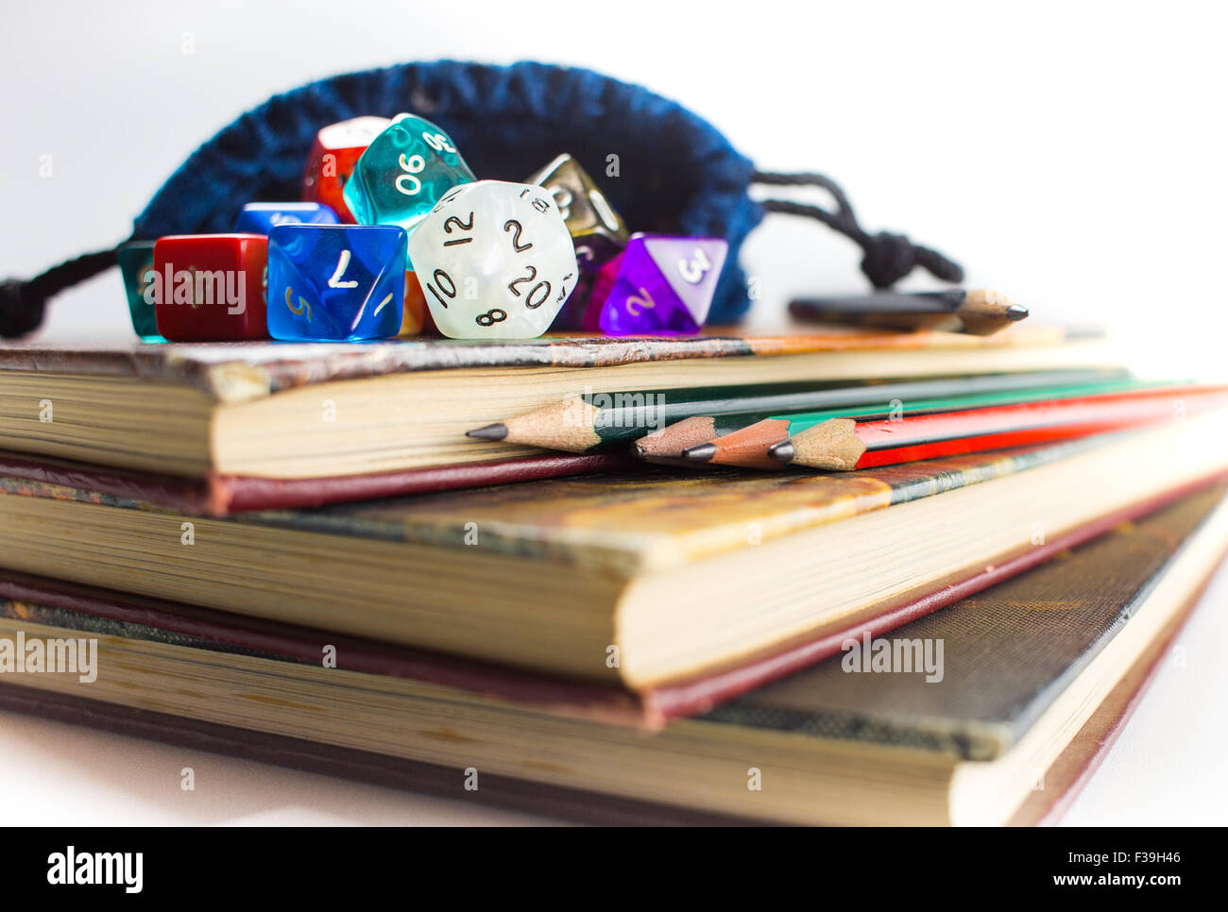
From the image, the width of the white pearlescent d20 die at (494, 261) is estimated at 0.02 m.
